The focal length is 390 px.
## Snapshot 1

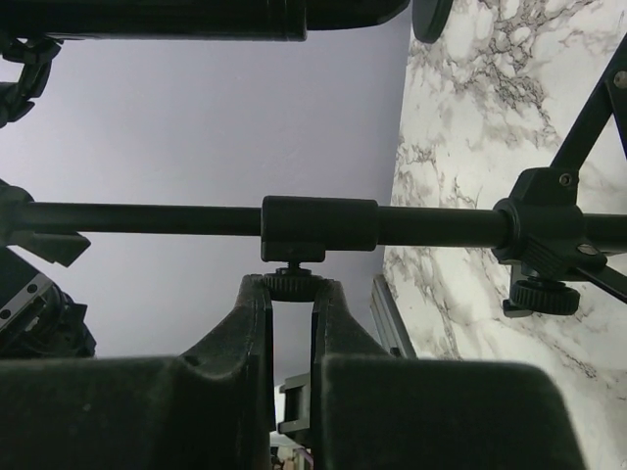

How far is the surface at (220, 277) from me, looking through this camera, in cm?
72.1 centimeters
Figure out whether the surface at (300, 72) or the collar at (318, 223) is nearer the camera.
The collar at (318, 223)
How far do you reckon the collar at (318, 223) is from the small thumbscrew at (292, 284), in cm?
2.2 centimeters
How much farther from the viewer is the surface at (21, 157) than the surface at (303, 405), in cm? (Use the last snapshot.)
19.9 centimeters
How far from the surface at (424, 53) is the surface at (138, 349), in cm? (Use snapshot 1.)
74.0 centimeters
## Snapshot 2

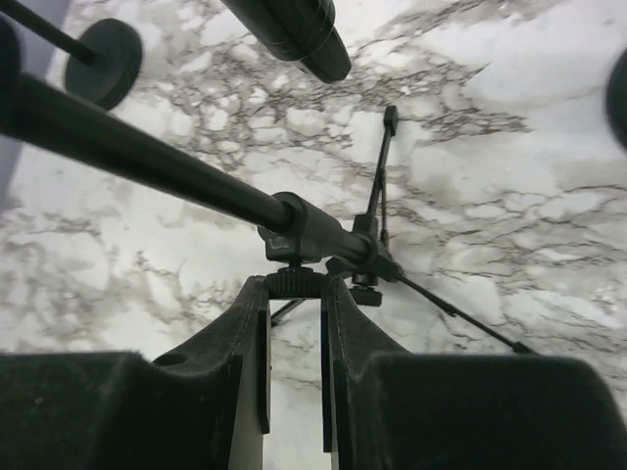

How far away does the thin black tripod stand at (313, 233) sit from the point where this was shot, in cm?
13.3 centimeters
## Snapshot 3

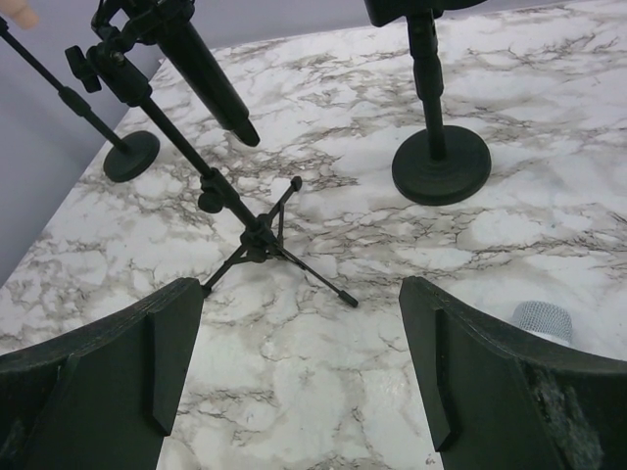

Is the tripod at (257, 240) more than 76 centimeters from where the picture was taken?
No
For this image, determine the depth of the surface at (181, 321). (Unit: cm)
12.9 centimeters
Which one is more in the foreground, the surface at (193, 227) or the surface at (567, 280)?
The surface at (567, 280)
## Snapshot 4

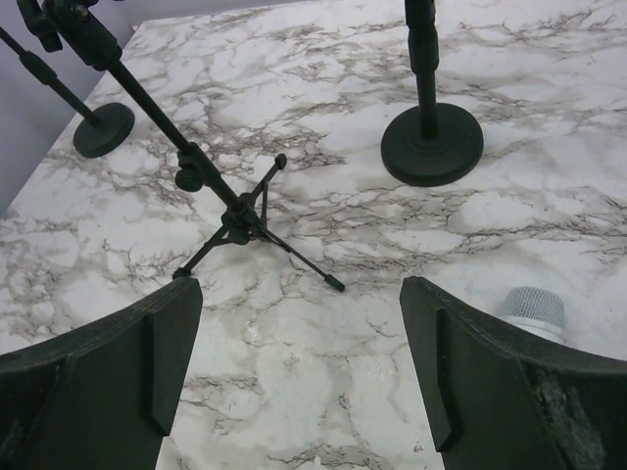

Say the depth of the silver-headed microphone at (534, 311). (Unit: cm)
28.0 centimeters
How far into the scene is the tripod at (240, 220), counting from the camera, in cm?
38.0 centimeters
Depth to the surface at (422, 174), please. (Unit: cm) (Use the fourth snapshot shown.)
40.3 centimeters
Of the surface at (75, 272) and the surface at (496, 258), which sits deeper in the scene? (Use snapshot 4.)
The surface at (75, 272)
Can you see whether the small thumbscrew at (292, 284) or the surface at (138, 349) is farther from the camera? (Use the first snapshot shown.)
The surface at (138, 349)
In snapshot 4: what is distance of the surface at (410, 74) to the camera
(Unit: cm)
49.5 centimeters
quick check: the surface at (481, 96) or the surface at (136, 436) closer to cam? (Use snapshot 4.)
The surface at (136, 436)
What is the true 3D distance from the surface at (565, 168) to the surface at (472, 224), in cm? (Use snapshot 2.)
6.5 centimeters
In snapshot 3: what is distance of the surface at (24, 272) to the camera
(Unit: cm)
61.9 centimeters
